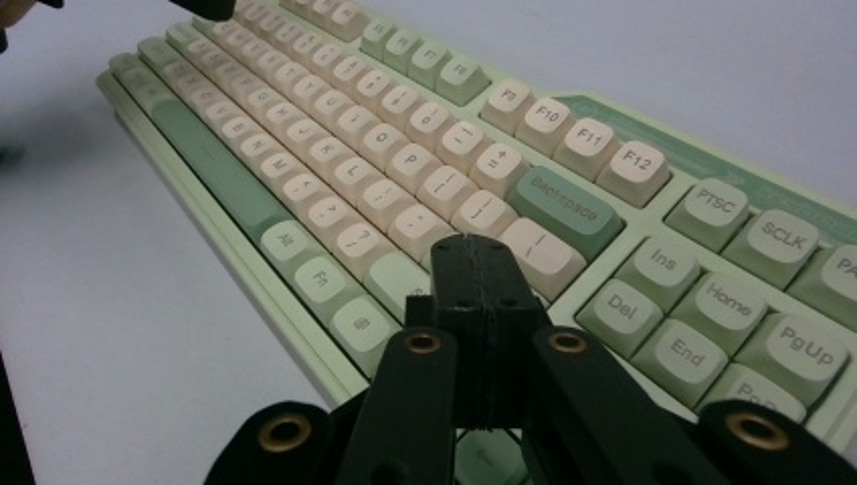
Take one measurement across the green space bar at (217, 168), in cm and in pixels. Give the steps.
Actual size ≈ 1.6 cm
Opposite edges: (204, 181), (232, 155)
Apparent size = √((232 − 204)² + (181 − 155)²) = 38 px
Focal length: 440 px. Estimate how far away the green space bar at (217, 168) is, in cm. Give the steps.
Distance from the camera = focal length × actual size / apparent size = 440 × 1.6 / 38 = 18.5 cm
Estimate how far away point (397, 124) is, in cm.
18.7
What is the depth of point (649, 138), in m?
0.16
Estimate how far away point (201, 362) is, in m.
0.17
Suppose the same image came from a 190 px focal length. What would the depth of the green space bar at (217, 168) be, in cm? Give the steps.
Distance from the camera = focal length × actual size / apparent size = 190 × 1.6 / 38 = 8.0 cm
